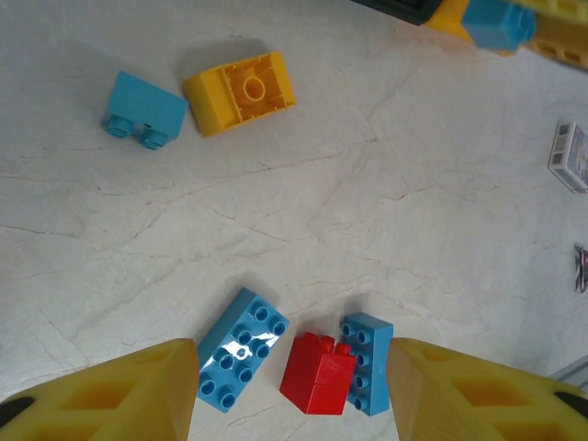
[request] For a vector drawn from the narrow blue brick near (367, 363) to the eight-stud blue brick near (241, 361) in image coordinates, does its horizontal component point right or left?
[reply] left
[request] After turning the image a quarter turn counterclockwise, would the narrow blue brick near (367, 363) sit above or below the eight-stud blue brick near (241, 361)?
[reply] above
